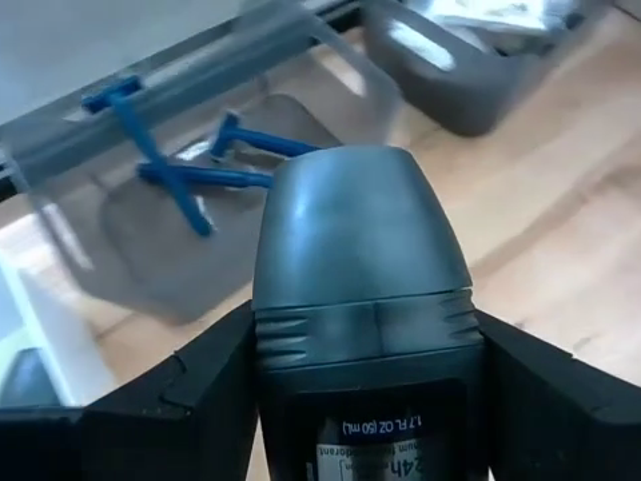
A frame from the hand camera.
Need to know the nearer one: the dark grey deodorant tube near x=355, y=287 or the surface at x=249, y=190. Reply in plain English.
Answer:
Looks like the dark grey deodorant tube near x=355, y=287.
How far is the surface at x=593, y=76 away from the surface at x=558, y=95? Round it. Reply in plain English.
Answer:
That's roughly 0.04 m.
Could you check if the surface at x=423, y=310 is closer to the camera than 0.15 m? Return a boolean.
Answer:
True
